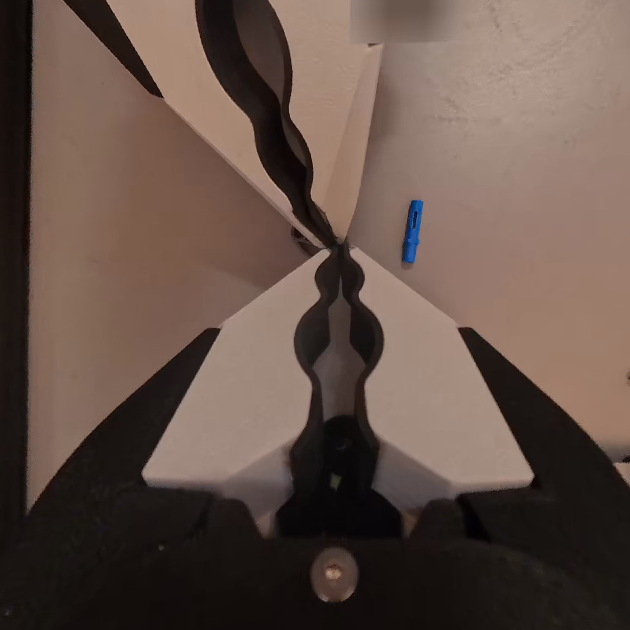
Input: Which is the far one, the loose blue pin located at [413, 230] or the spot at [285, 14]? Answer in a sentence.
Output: When the loose blue pin located at [413, 230] and the spot at [285, 14] are compared by camera distance, the farther is the loose blue pin located at [413, 230].
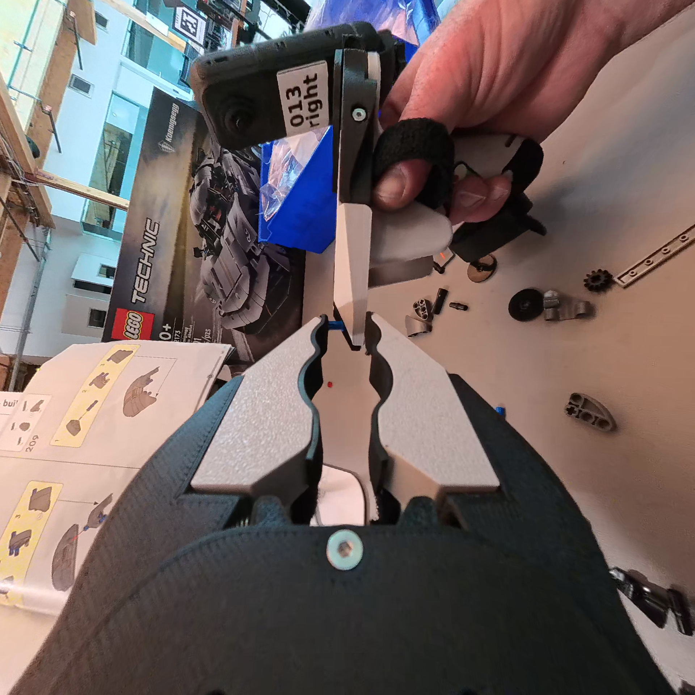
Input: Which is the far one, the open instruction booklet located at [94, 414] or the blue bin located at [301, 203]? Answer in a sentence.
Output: When the open instruction booklet located at [94, 414] and the blue bin located at [301, 203] are compared by camera distance, the farther is the blue bin.
